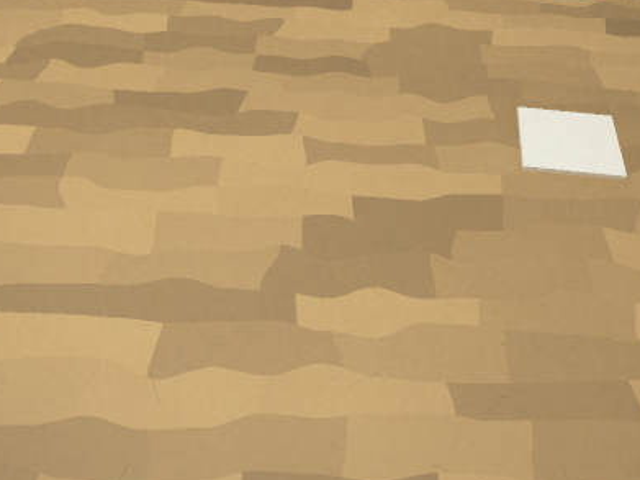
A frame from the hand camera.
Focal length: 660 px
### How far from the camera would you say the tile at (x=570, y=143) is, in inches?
around 12.2in

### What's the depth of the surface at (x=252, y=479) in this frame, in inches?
around 7.8in

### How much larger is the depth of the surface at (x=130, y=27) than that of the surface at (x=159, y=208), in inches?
around 4.2in

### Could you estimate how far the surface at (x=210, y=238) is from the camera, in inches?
around 10.6in

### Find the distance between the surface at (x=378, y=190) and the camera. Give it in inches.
around 11.4in

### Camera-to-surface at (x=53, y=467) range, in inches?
around 7.9in

